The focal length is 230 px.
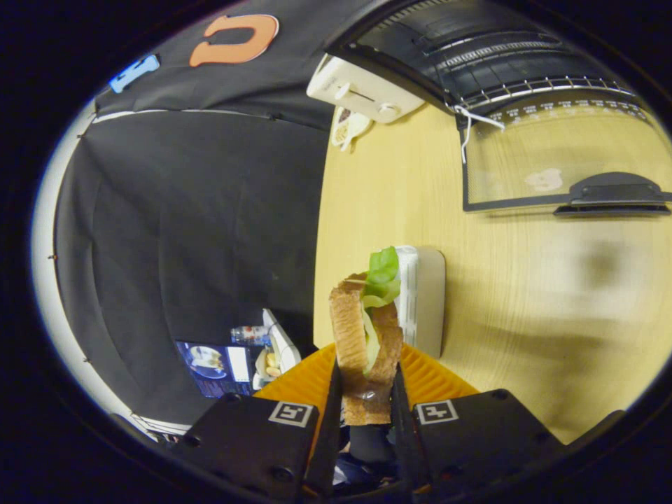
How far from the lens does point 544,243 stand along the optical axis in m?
0.119

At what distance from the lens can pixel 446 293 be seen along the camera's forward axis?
0.666 feet

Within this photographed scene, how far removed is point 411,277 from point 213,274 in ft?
2.902

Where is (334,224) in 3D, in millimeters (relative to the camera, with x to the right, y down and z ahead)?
(-4, -61, 436)

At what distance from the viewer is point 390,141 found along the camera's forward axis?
0.984 feet

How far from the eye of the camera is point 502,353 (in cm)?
13.7

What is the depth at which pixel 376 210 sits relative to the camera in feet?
1.042

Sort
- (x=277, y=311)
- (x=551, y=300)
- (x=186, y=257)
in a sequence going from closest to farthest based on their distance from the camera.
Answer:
1. (x=551, y=300)
2. (x=186, y=257)
3. (x=277, y=311)

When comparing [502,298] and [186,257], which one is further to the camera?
[186,257]

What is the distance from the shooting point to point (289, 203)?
36.74 inches

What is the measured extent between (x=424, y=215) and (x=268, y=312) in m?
0.834

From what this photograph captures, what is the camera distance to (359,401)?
0.320 ft

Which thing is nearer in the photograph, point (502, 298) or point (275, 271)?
point (502, 298)

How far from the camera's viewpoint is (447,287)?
20.2 centimetres

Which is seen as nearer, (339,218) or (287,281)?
(339,218)

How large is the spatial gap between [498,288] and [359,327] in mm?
132

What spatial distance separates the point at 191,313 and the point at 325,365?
98.2 cm

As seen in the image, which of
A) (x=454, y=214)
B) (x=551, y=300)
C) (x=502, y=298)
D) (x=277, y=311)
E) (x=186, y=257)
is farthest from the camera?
(x=277, y=311)

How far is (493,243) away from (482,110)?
0.158 meters

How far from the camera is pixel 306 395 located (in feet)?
0.261

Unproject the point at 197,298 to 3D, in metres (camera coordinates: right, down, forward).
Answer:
(-0.600, 0.214, 0.831)

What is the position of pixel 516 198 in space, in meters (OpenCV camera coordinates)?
(0.140, -0.051, 0.135)

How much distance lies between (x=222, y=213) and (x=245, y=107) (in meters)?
0.520
